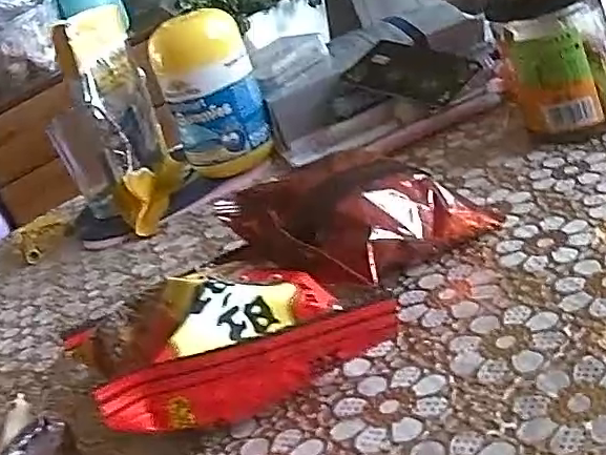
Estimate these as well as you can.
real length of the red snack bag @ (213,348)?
8.9 centimetres
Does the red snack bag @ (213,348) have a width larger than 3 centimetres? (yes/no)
yes
